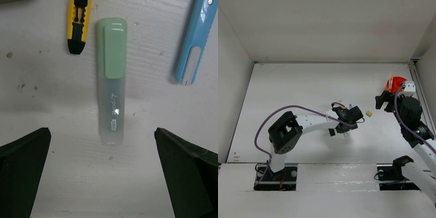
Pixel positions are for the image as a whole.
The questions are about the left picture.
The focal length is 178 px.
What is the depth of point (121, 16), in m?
0.141
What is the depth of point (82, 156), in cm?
19.8
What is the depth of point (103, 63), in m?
0.142
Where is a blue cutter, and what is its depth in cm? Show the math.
Pixel: (195, 41)
Opposite edges: (184, 37), (205, 43)
Size in pixels = sqrt((205 - 184)^2 + (43 - 37)^2) = 22 px
Physical size: about 1.9 cm
Depth = focal length * physical size / size in pixels = 178 * 1.9 / 22 = 15.4 cm
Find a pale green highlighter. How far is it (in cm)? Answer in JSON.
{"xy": [111, 82], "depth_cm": 15.0}
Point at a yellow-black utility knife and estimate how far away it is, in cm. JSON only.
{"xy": [78, 25], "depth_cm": 13.2}
